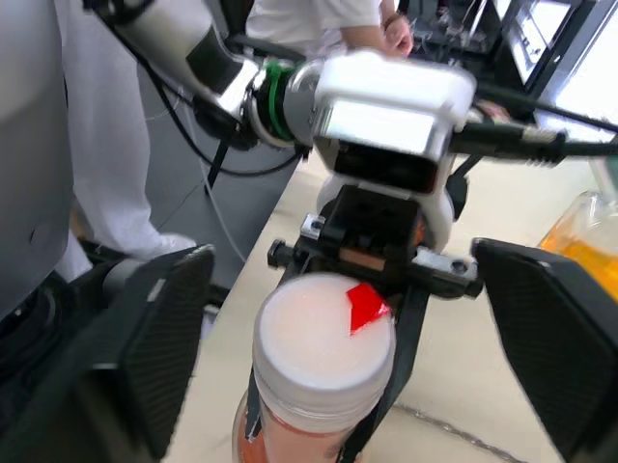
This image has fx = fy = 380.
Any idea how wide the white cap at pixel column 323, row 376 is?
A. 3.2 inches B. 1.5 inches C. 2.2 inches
B. 1.5 inches
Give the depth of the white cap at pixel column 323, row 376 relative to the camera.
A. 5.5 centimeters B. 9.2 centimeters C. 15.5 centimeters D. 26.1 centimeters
B. 9.2 centimeters
